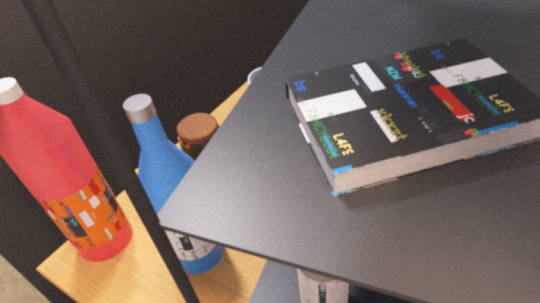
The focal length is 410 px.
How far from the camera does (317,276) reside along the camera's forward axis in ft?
1.520

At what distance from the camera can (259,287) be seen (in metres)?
0.600

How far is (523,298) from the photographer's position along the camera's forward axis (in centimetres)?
25.0

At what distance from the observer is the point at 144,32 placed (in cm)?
87.1

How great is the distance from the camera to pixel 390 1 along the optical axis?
0.553 m

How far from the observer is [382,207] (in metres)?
0.311

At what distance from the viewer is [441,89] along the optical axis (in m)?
0.363

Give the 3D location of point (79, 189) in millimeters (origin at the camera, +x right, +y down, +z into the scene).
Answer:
(-257, 52, 568)

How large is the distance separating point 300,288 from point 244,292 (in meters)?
0.115

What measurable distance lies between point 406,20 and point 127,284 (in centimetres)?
55.0

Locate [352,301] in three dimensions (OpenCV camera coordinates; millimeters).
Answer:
(115, 210, 568)

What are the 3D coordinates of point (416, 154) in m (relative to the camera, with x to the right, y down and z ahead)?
(0.115, 0.002, 0.317)

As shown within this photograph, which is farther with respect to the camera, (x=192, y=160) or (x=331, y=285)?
(x=192, y=160)

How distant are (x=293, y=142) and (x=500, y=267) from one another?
0.621 ft

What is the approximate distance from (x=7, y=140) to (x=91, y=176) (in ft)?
0.368

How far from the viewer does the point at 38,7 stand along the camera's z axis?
197mm

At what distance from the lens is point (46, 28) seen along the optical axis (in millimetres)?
204

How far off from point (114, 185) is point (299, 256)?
0.753m

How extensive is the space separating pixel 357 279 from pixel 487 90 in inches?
8.34
